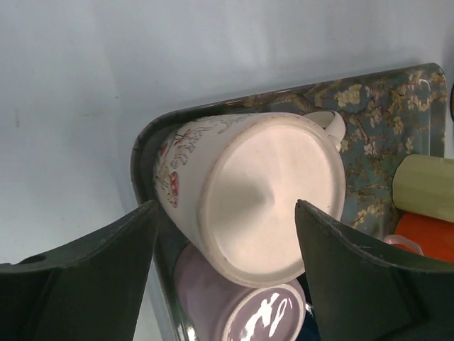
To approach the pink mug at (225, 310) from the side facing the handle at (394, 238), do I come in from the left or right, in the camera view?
right
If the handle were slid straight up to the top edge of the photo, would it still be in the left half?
no
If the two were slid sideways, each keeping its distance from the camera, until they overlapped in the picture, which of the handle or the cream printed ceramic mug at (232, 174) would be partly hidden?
the handle
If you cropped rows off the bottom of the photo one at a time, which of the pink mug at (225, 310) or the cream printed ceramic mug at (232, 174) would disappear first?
the pink mug
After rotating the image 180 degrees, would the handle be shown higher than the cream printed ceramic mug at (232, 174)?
yes
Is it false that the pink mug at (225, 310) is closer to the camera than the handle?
no
